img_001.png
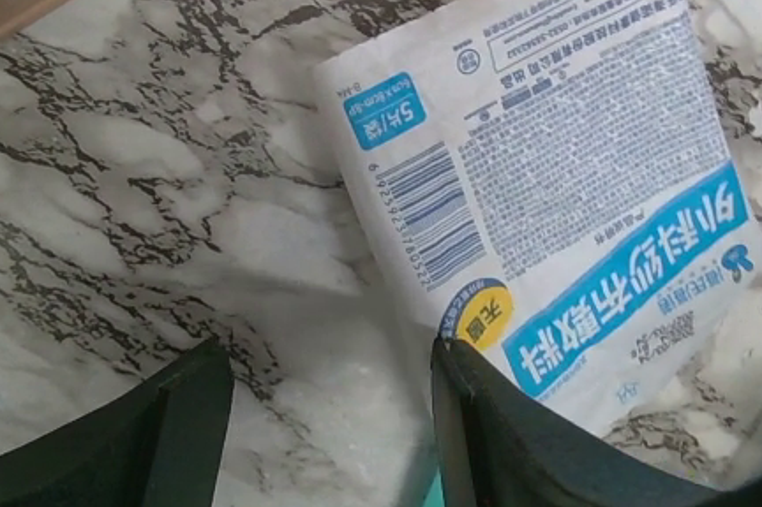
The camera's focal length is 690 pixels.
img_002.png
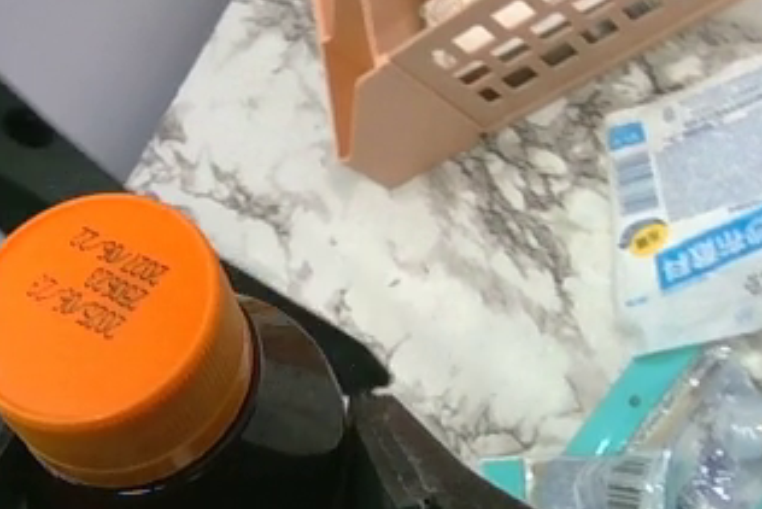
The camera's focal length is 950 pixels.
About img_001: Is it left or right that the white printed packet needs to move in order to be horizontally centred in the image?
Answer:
left
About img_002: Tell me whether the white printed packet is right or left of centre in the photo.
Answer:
right
